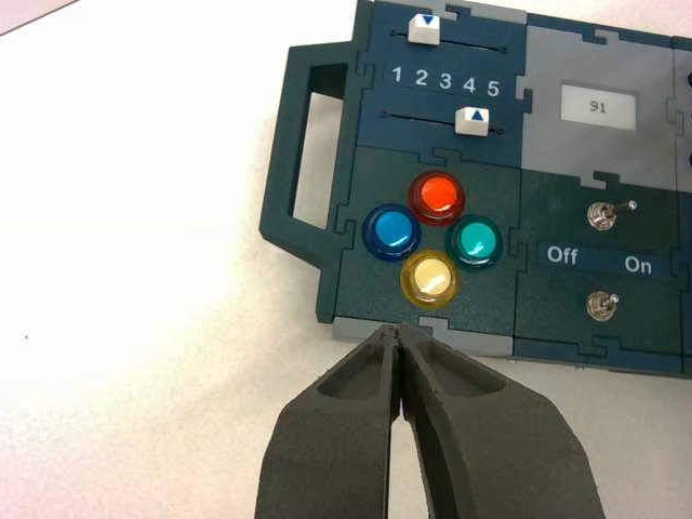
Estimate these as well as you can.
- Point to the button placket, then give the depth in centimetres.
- I can't see the button placket here.
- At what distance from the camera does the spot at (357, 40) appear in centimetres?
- About 28.5 cm from the camera.
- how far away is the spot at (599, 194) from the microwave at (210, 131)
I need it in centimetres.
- I can't find the microwave in this picture.
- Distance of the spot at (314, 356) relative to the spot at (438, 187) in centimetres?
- Approximately 14.9 cm.
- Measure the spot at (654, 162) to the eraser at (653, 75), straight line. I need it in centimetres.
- I can't answer that: there isn't an eraser in the photo.
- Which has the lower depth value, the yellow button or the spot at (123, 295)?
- The nearer one is the yellow button.
